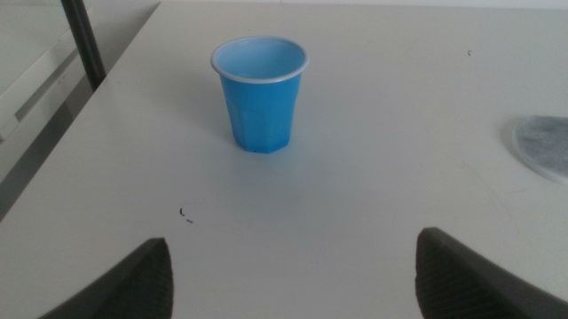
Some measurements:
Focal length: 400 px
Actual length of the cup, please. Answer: It's about 9.5 cm long.
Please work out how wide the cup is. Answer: Close to 6.0 cm.
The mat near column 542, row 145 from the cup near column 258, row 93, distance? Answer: Approximately 24.6 cm.
